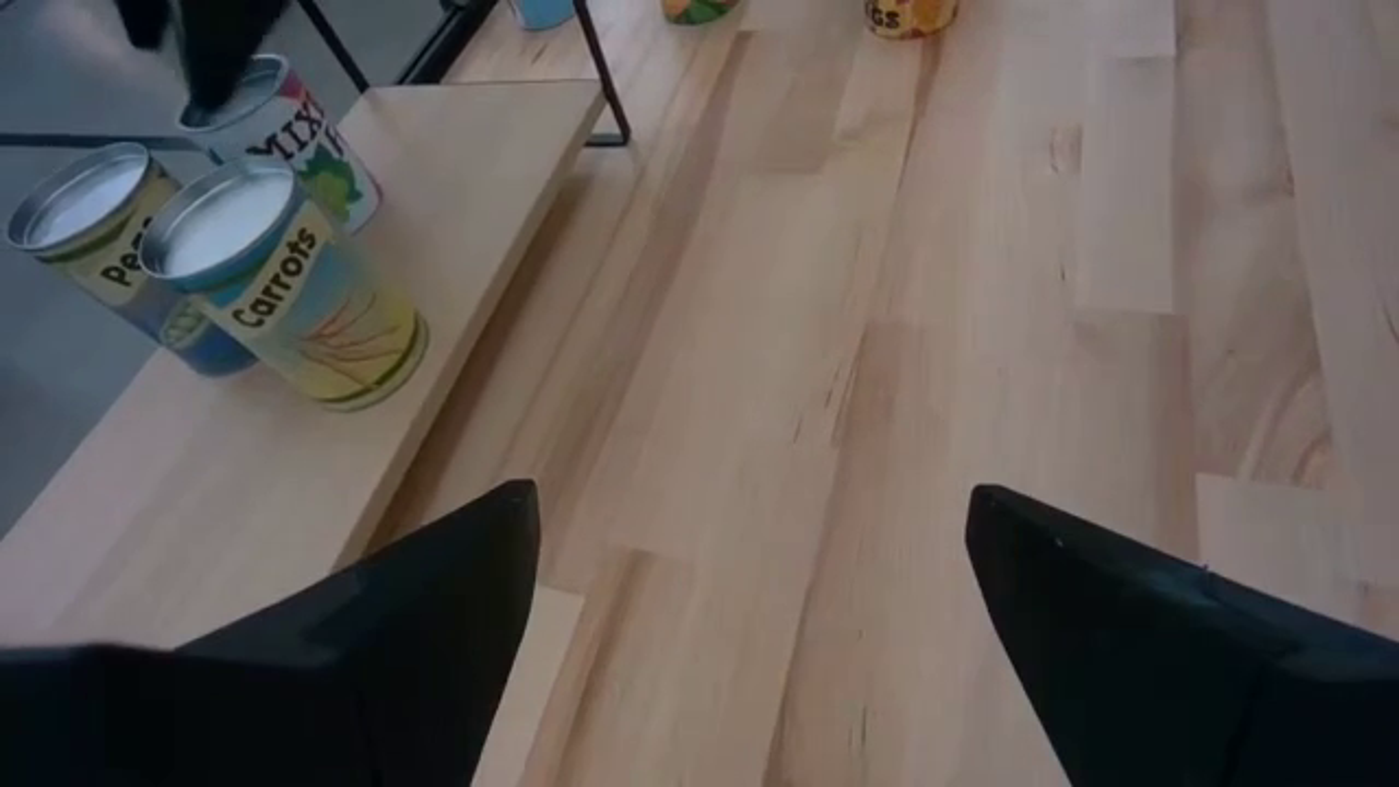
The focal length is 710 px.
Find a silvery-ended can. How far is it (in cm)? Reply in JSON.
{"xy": [245, 243], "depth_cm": 26.3}
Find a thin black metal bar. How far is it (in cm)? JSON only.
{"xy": [624, 132], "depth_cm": 46.9}
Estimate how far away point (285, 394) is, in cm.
35.7
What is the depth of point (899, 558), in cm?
28.8
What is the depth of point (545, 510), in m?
0.338
